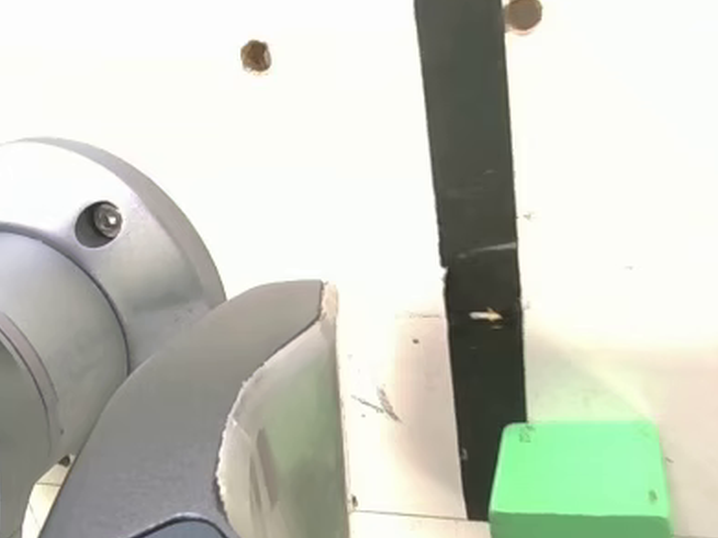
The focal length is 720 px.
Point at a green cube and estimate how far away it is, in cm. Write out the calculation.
Pixel: (581, 516)
Edge pixels: (489, 516), (671, 516)
Size in the image = 671 - 489 = 182 px
True size ~ 3.9 cm
Distance = focal length * true size / size in the image = 720 * 3.9 / 182 = 15.4 cm
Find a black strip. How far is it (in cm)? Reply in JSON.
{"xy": [465, 134], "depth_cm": 17.0}
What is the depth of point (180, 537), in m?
0.071
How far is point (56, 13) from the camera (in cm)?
18.6
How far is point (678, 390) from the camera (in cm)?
18.2
